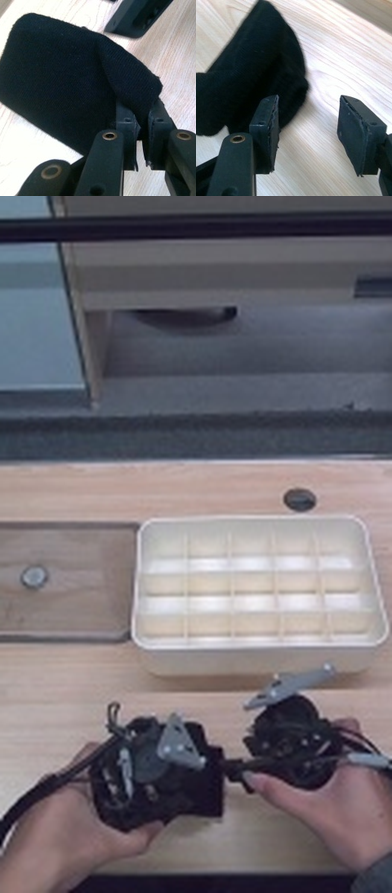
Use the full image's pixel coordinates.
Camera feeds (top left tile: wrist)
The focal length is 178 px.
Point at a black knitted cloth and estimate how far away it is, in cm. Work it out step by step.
Position in the image: (64, 86)
Edges: (7, 42), (145, 128)
Span in pixels = sqrt((145 - 7)^2 + (128 - 42)^2) = 163 px
Real span: about 8.5 cm
Depth = focal length * real span / span in pixels = 178 * 8.5 / 163 = 9.3 cm
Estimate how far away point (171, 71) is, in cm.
15.5
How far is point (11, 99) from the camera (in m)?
0.10
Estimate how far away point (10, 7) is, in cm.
15.7
